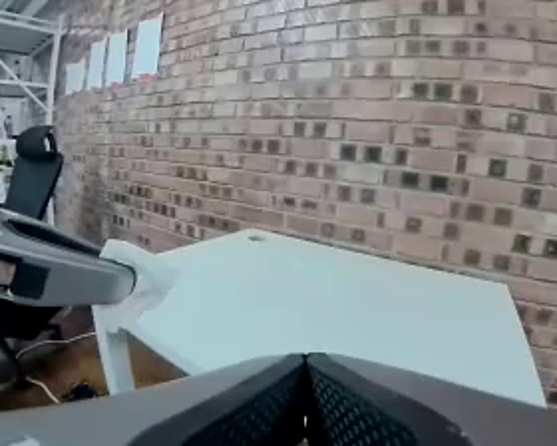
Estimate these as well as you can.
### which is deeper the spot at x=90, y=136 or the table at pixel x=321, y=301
It's the spot at x=90, y=136.

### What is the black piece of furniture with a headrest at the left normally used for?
Sitting on

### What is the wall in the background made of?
Bricks

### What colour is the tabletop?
White

